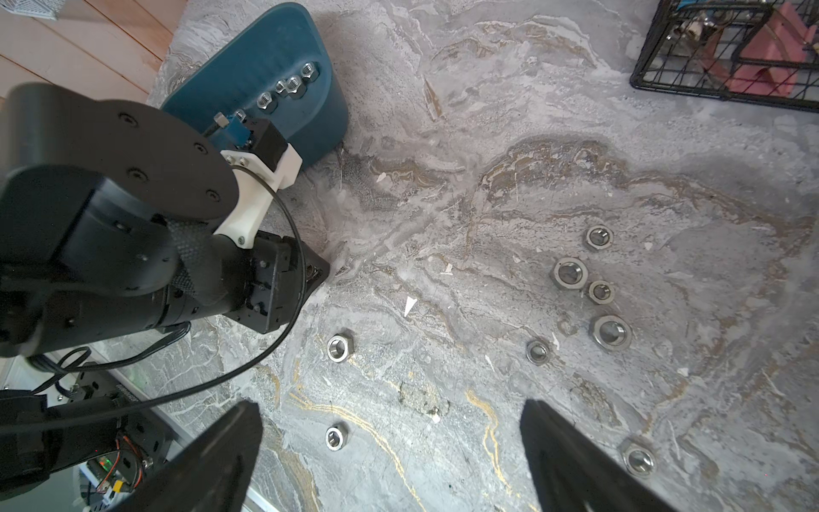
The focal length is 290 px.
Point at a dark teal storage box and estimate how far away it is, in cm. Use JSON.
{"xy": [274, 48], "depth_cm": 35.9}
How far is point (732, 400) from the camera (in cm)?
19.4
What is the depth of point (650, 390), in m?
0.209
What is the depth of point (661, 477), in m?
0.199
